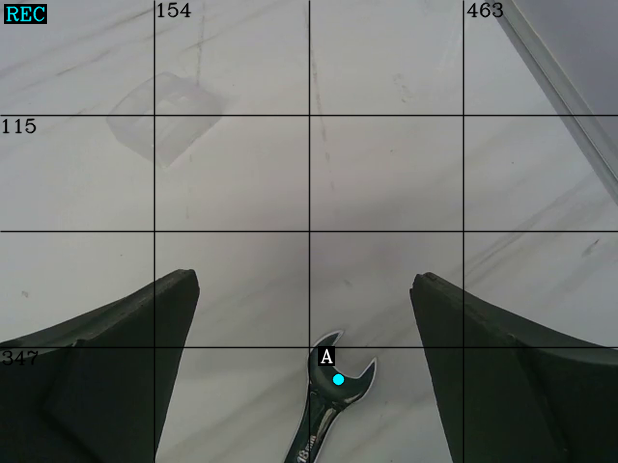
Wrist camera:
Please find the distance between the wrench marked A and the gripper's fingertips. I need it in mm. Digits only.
66

